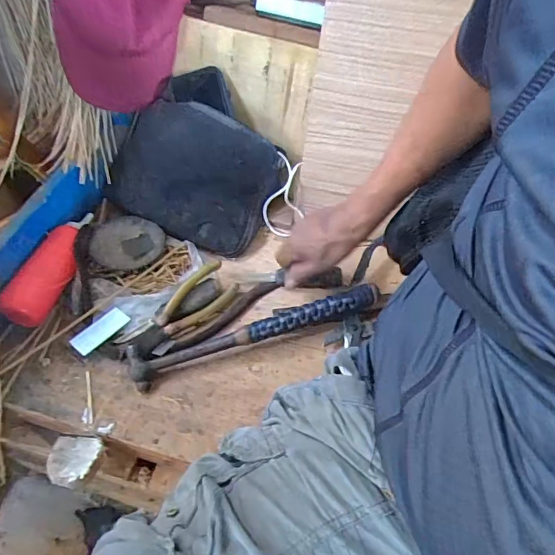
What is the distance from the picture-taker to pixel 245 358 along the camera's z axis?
0.520 m

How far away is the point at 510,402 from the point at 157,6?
0.613 meters

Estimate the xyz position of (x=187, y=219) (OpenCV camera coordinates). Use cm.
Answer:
(-12.7, -8.2, 60.3)

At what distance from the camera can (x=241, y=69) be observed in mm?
595

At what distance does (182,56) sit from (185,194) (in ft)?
0.613

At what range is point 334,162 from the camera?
1.949 ft

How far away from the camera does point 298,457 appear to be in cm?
33.9

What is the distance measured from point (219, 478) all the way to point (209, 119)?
0.435 m

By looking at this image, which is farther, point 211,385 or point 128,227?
point 128,227

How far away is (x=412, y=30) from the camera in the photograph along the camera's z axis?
1.600 feet

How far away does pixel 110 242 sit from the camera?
583 mm

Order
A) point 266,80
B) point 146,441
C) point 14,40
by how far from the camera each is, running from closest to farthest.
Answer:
point 146,441, point 266,80, point 14,40

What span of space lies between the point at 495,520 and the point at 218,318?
1.270ft

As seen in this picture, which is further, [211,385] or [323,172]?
[323,172]

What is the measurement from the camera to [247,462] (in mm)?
341

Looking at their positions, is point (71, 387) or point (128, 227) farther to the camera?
point (128, 227)

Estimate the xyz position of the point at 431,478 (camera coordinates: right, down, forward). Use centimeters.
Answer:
(9.1, 11.9, 25.3)

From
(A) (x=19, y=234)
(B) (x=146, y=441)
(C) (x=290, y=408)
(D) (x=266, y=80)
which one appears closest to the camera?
(C) (x=290, y=408)

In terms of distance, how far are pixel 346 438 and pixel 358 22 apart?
45.4 centimetres

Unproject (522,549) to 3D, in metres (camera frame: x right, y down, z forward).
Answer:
(0.117, 0.130, 0.206)

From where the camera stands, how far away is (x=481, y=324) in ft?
0.759

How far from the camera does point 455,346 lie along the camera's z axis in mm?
251

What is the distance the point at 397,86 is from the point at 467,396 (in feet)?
1.362
